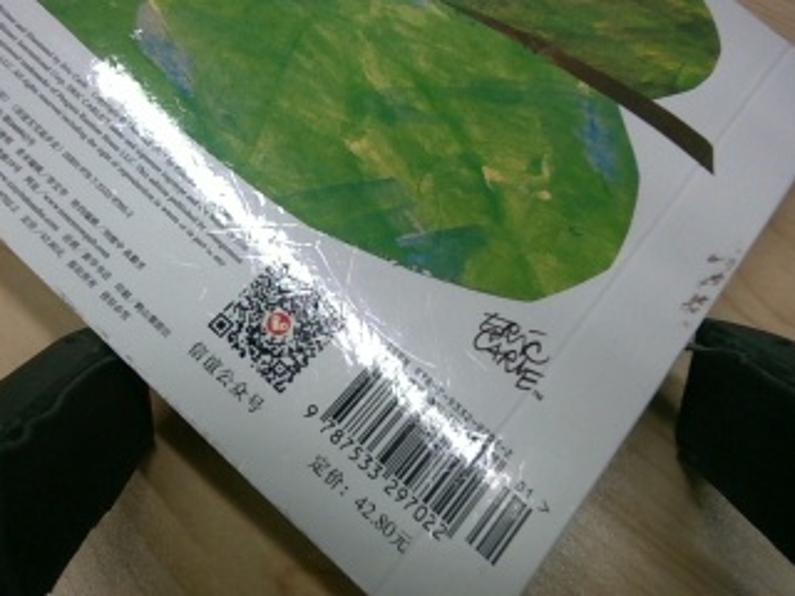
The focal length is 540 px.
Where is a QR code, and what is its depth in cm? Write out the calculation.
Location: (279, 324)
Opposite edges: (246, 356), (315, 288)
Span in the image = √((315 − 246)² + (356 − 288)²) = 97 px
Actual span ≈ 1.4 cm
Depth = focal length × actual span ÷ span in the image = 540 × 1.4 ÷ 97 = 7.8 cm
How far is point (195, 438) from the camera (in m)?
0.095
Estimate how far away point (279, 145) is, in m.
0.085
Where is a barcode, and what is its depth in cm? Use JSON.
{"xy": [433, 450], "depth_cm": 7.6}
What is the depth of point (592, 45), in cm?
9.8
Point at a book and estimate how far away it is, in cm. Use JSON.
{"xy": [393, 214], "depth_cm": 8.4}
